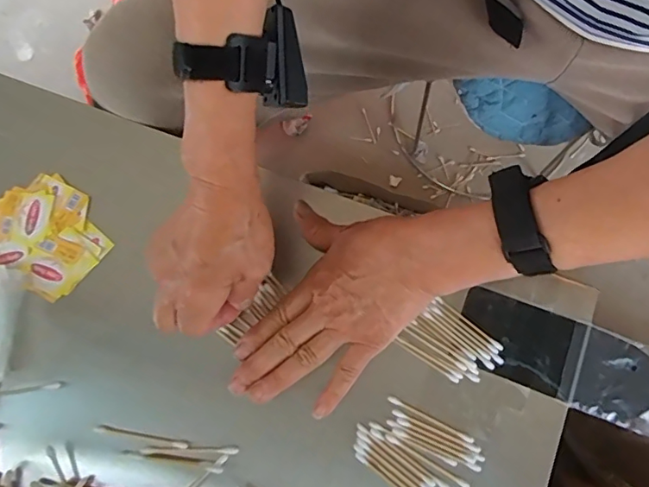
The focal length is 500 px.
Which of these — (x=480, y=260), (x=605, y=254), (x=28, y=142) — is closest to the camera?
(x=605, y=254)

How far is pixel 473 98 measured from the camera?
0.499 meters

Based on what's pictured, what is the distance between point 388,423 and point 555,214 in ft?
0.706

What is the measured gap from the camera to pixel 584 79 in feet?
1.222

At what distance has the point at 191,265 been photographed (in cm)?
34.9

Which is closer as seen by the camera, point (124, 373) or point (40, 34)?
point (124, 373)

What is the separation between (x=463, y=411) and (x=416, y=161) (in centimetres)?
58.2

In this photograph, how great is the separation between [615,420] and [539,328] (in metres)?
0.089

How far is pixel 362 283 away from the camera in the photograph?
1.193 feet

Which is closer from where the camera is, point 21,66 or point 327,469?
point 327,469

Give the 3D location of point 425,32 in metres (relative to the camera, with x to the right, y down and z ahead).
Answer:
(0.081, -0.168, 0.378)

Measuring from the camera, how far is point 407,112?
2.965 feet

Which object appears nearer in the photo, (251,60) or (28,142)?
(251,60)

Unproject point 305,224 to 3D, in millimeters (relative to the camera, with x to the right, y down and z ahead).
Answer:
(-12, -17, 410)

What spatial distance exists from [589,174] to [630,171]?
0.023 m

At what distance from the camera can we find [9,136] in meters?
0.503

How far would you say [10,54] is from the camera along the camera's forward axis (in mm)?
1004

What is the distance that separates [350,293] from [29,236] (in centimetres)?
27.4

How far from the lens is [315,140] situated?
0.931m

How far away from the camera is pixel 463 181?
0.880m

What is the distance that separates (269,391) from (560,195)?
25.6 centimetres

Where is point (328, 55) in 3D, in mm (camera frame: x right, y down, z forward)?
(5, -158, 413)

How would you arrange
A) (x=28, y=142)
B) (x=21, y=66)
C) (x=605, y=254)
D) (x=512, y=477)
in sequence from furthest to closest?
(x=21, y=66) → (x=28, y=142) → (x=512, y=477) → (x=605, y=254)
